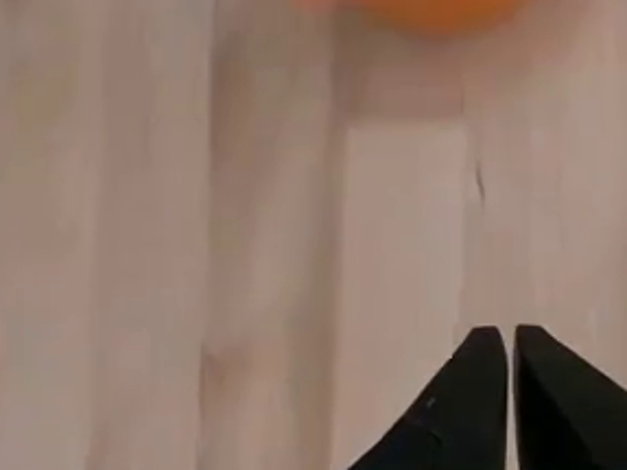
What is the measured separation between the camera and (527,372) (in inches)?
3.36

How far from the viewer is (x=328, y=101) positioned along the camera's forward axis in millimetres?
244

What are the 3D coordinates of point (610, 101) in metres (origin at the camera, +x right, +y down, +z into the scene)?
(0.091, -0.041, 0.205)

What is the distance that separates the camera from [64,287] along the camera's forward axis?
286mm

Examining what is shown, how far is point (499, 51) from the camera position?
0.720 ft

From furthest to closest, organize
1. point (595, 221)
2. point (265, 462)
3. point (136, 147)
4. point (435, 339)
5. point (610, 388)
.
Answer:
point (136, 147)
point (265, 462)
point (435, 339)
point (595, 221)
point (610, 388)

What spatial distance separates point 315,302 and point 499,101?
9.0 cm

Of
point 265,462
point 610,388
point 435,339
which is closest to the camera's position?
point 610,388

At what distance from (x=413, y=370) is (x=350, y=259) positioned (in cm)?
4.2

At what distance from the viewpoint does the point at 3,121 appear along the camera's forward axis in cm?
30.0

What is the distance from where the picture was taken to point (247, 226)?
255mm

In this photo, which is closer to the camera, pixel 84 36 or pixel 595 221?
pixel 595 221

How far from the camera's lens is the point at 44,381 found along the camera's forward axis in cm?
28.9

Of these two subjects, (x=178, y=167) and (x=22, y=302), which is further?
(x=22, y=302)

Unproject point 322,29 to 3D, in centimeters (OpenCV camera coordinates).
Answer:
(0.4, -7.0, 24.5)

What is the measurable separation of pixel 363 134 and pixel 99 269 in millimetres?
113

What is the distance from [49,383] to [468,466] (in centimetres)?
25.5

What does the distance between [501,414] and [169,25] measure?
23.0 cm

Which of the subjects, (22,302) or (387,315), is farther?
(22,302)

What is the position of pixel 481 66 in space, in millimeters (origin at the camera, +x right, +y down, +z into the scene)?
(54, -54, 222)

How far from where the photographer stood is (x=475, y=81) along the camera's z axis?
0.223 metres

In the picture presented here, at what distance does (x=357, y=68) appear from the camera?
240 millimetres

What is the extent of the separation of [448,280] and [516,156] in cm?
4.5
